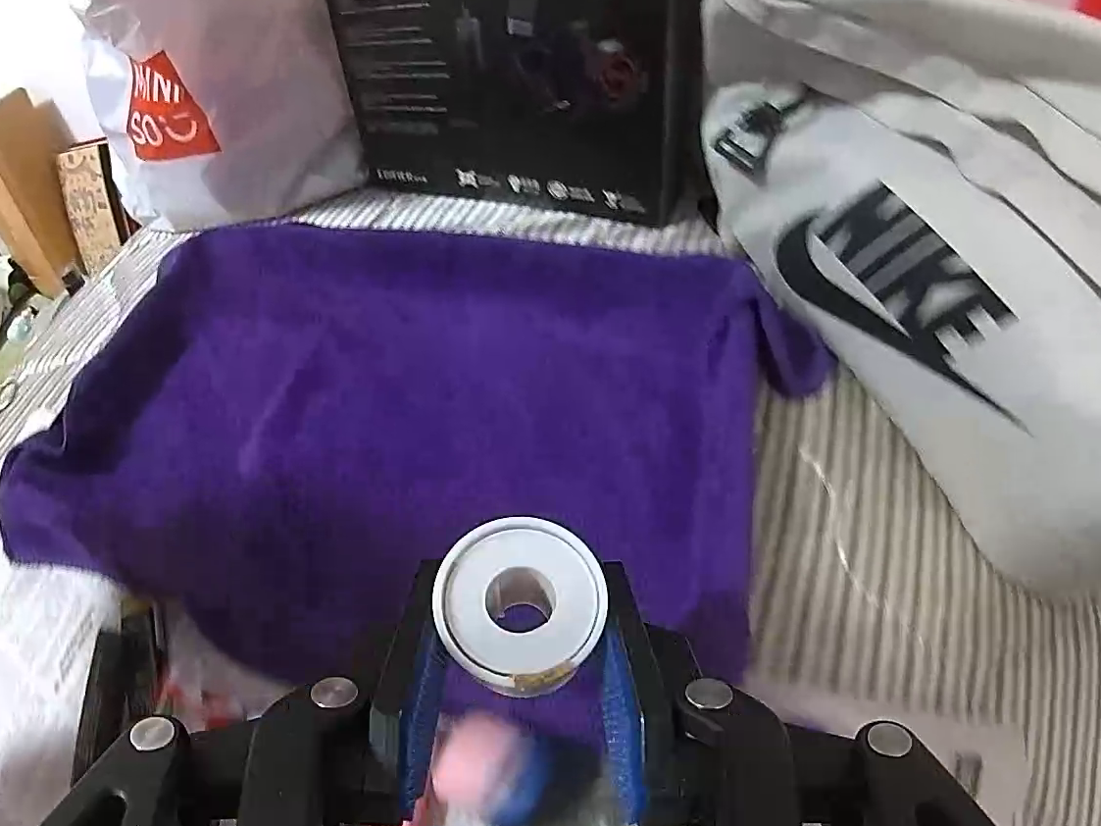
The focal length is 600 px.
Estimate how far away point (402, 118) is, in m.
0.349
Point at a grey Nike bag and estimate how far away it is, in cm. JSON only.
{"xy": [1018, 216], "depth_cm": 15.2}
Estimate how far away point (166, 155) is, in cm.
32.6
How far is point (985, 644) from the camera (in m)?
0.177
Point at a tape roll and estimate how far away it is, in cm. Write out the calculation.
Location: (500, 565)
Edges: (464, 668), (576, 536)
Apparent size = √((576 − 464)² + (668 − 536)²) = 173 px
Real size ≈ 2.9 cm
Depth = focal length × real size ÷ apparent size = 600 × 2.9 ÷ 173 = 10.1 cm
